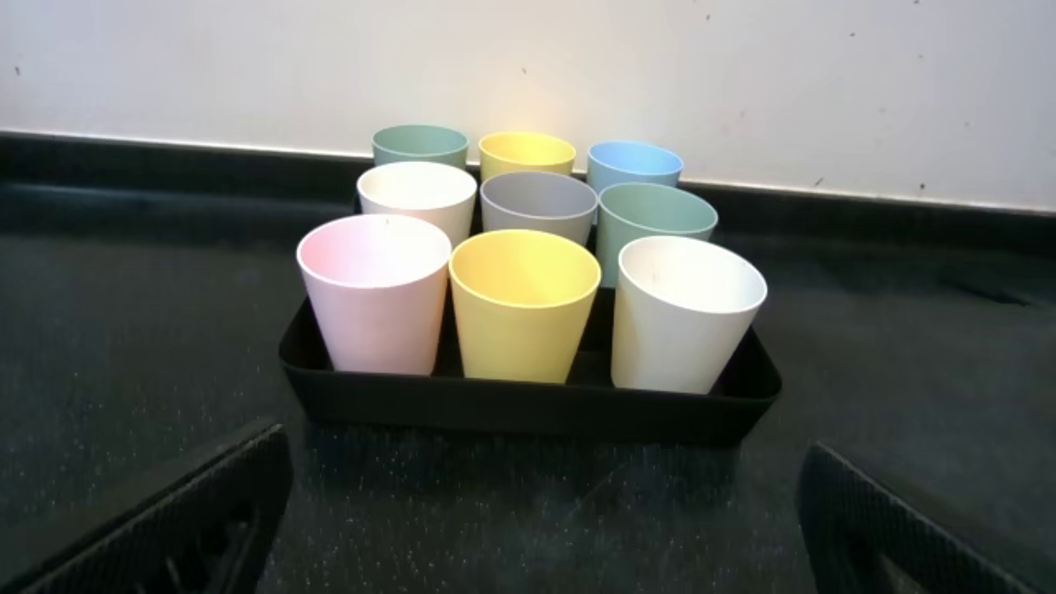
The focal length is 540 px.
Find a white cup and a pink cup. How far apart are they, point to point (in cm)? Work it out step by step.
White cup: pixel (690, 287), depth ≈ 30.6 cm
Pink cup: pixel (372, 256), depth ≈ 30.4 cm
Difference across the image ≈ 18.3 cm
Depth difference = 30.6 - 30.4 = 0.2 cm
Total distance = √(difference across the image² + depth difference²) = √(18.3² + 0.2²) = 18.3 cm
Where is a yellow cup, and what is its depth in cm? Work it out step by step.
Location: (525, 273)
Opposite edges: (518, 380), (527, 230)
Apparent span = √((527 - 518)² + (380 - 230)²) = 150 px
True span ≈ 8.2 cm
Depth = focal length × true span / apparent span = 540 × 8.2 / 150 = 29.5 cm
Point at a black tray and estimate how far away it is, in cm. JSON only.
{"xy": [441, 401], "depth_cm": 27.0}
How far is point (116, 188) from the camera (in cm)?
49.2
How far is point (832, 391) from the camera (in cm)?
33.9
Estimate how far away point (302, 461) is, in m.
0.264
